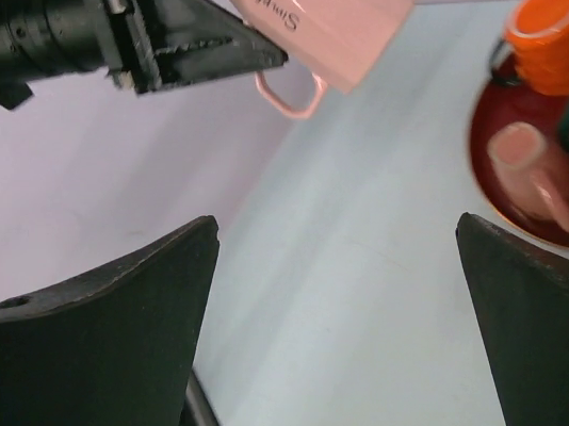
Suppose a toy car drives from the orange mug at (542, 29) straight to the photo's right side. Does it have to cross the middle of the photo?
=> no
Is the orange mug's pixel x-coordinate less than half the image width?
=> no
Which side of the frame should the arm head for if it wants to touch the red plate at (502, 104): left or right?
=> right
